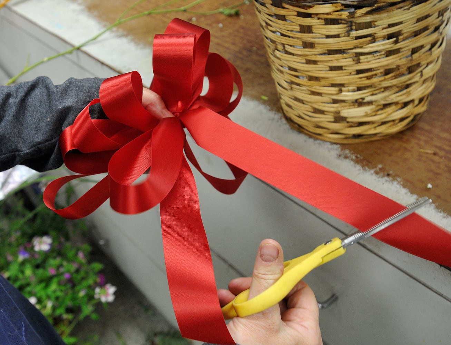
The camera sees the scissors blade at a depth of 513 millimeters.
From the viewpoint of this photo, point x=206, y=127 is 559 millimeters away.
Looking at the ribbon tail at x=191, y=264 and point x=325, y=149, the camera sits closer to the ribbon tail at x=191, y=264.
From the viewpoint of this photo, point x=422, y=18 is 548 millimeters away.
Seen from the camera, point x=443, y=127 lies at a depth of 688 millimeters.
